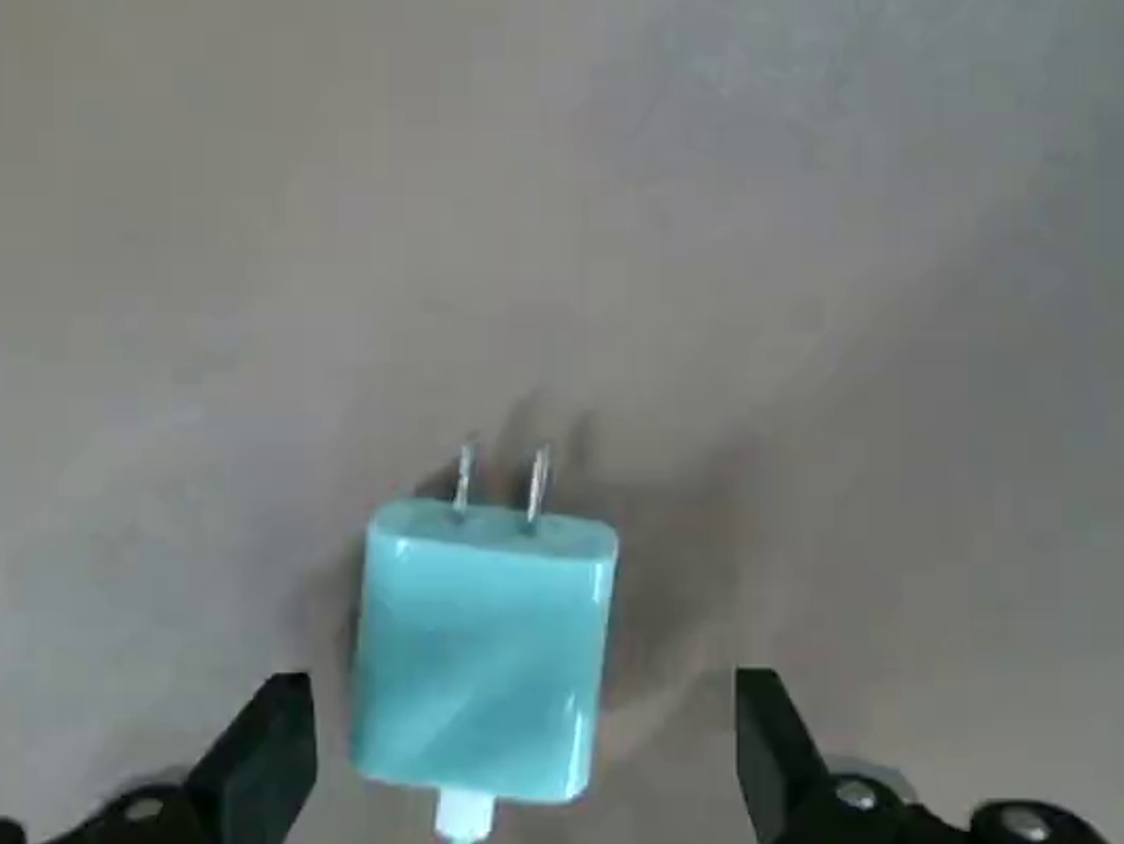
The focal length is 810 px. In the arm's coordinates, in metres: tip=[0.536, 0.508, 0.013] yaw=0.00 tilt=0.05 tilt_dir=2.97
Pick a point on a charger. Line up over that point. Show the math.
Charger: pixel (485, 596)
Going straight down, the gripper lands at: (530, 683)
Error right in the image ≈ -0.004 m
Error up in the image ≈ 0.026 m
Image right, in the arm's axes = (cos(yaw), sin(yaw)) = (cos(0.00), sin(0.00)) = (1.000, 0.000)
Image up, in the arm's axes = (-sin(yaw), cos(yaw)) = (0.000, 1.000)
Move = error right * image right + error up * image up = -0.004 * (1.000, 0.000) + 0.026 * (0.000, 1.000) = (-0.004, 0.026) m
Goal = tip + move = (0.536, 0.508) + (-0.004, 0.026) = (0.532, 0.534) m
Distance to move = sqrt((-0.004)^2 + 0.026^2) = 0.026 m
Already lined up (within 0.02 m)? 0.026 >= 0.02, so no
